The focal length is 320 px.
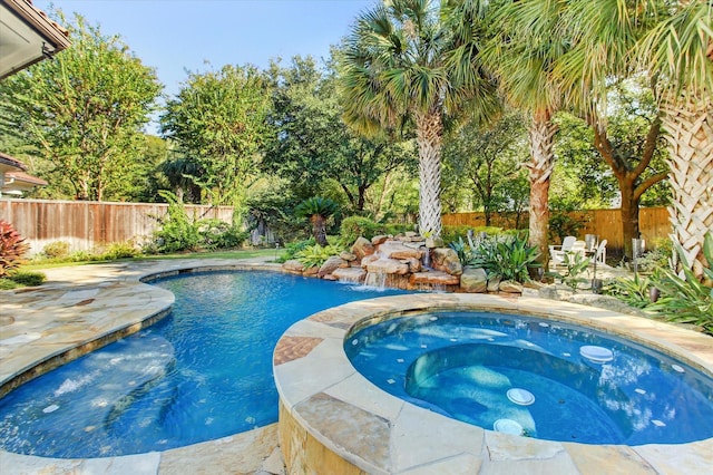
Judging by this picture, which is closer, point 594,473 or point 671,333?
point 594,473

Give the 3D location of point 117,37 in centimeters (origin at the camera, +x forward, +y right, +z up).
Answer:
(1430, -1060, 887)

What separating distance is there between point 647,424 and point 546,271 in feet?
18.4

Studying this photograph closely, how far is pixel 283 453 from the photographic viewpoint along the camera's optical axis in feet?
7.64

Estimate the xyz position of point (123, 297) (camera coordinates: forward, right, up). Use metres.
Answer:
(6.28, -4.55, -1.16)

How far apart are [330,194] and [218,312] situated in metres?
13.5

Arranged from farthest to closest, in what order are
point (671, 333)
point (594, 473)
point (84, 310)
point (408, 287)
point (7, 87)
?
point (7, 87) > point (408, 287) > point (84, 310) > point (671, 333) > point (594, 473)

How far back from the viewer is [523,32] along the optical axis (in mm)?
5883

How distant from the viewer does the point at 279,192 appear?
17.2 meters

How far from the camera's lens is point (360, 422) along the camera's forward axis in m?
2.12

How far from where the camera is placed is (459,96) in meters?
8.41

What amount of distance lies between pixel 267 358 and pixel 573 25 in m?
6.74

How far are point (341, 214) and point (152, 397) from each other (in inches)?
598

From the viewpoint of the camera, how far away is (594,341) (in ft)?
14.2

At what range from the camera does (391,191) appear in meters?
21.3

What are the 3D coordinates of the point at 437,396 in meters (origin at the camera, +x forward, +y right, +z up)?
(3.25, 0.82, -1.60)

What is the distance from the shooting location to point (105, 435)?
2719mm

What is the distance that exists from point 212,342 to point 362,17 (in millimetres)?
8936

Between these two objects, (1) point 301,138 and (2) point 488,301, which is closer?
(2) point 488,301

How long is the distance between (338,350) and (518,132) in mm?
13839

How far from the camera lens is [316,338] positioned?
3.69 metres

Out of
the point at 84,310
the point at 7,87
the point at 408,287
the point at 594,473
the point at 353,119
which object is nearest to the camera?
the point at 594,473
